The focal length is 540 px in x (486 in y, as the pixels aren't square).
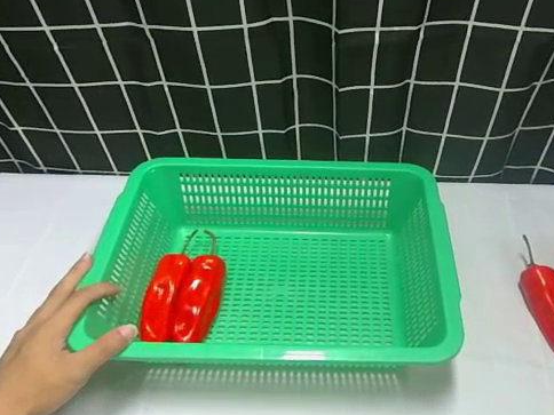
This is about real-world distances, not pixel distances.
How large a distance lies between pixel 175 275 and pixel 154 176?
0.129 m

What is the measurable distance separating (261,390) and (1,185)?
494mm

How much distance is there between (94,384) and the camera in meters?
0.569

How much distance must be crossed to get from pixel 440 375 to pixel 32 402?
365 mm

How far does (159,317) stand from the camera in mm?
580

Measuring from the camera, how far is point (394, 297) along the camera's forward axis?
60.6cm

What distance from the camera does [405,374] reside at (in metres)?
0.549

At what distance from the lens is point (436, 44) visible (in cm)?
58.1

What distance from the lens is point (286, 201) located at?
2.187 ft

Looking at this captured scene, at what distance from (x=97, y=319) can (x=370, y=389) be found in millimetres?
272

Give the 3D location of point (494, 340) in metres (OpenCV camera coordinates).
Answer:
(0.233, 0.158, 0.572)

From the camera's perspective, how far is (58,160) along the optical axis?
30.97 inches

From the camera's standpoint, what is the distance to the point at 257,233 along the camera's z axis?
687mm

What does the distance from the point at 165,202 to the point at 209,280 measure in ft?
0.407

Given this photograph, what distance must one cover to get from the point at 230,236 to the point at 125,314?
0.174m

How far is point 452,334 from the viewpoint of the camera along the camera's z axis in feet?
1.533

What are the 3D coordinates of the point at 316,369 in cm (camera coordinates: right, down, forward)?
(4.0, 17.7, 54.7)

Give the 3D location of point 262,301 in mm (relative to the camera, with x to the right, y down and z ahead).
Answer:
(-16, 115, 619)
